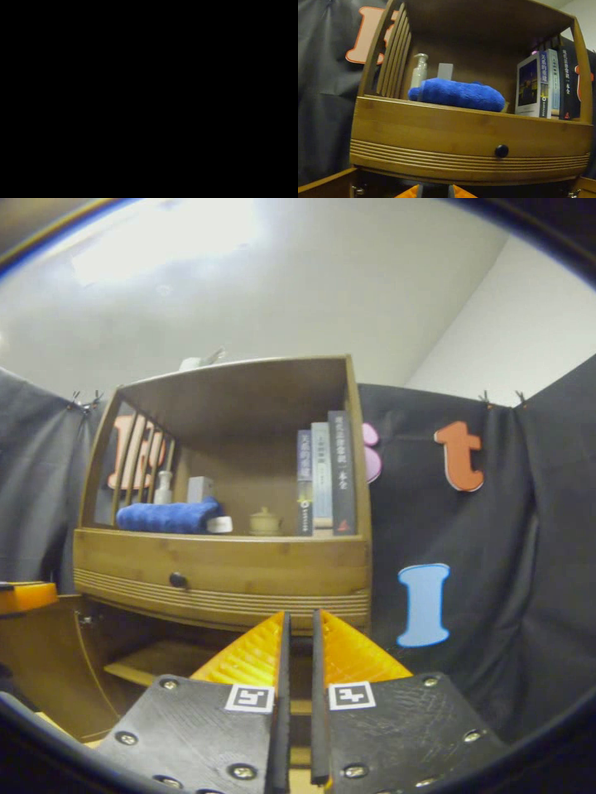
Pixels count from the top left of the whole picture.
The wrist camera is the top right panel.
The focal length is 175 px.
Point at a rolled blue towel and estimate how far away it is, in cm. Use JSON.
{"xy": [458, 94], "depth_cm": 31.6}
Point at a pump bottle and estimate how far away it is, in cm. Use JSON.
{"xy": [419, 70], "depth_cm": 52.3}
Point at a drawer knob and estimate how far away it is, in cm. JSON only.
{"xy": [501, 151], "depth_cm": 27.0}
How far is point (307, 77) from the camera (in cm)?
55.4
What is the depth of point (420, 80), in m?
0.515
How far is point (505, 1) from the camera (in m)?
0.410
